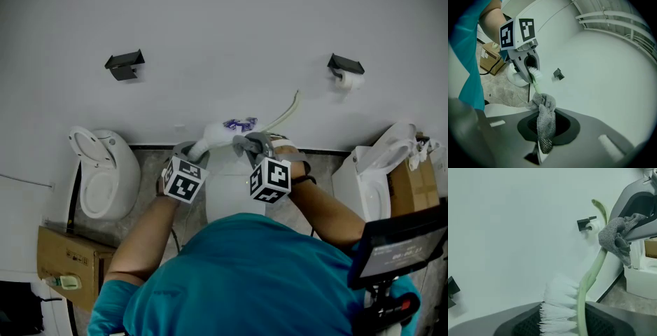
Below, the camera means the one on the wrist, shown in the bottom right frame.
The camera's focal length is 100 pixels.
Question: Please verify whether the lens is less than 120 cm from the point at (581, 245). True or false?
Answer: True.

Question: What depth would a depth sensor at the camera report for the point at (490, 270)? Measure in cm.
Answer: The point at (490, 270) lies at roughly 51.6 cm from the camera.

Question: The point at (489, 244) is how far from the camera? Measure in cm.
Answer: Looking through the camera, the point at (489, 244) is about 50.3 cm away.

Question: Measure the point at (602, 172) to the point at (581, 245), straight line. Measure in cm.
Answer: The point at (602, 172) and the point at (581, 245) are 103.4 cm apart.

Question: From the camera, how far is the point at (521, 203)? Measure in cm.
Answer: The estimated depth of the point at (521, 203) from the camera is 56.5 cm.

